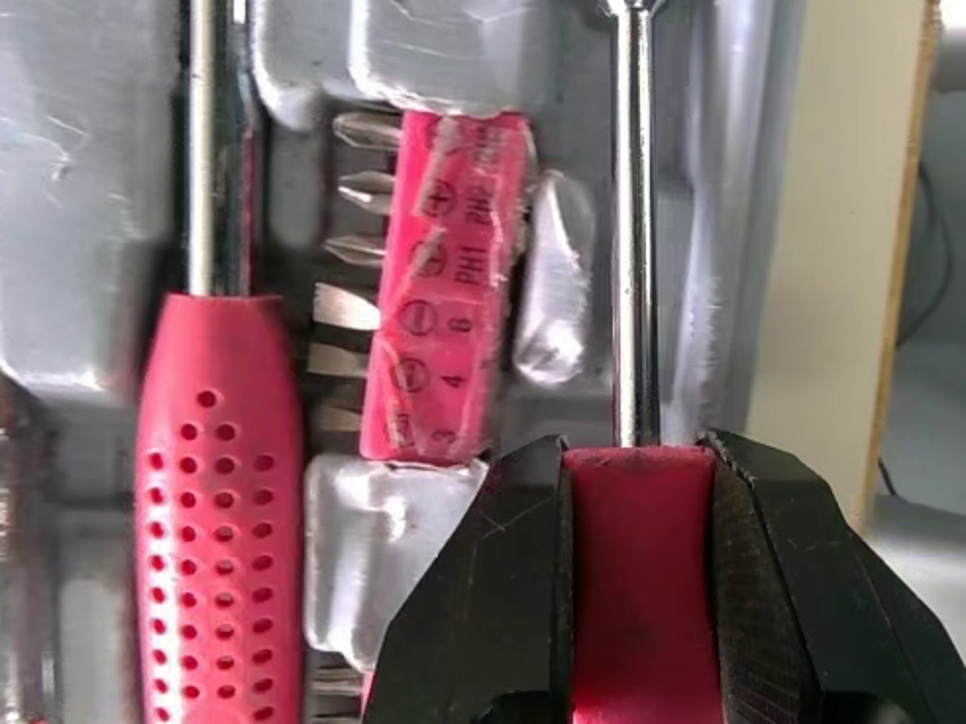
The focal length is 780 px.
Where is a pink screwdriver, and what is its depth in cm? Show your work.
Pixel: (220, 418)
Endpoints: (142, 400), (297, 400)
Apparent size = 297 − 142 = 155 px
Physical size ≈ 2.0 cm
Depth = focal length × physical size / apparent size = 780 × 2.0 / 155 = 10.1 cm
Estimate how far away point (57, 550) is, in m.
0.113
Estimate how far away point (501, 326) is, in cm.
10.9
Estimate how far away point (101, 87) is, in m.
0.099
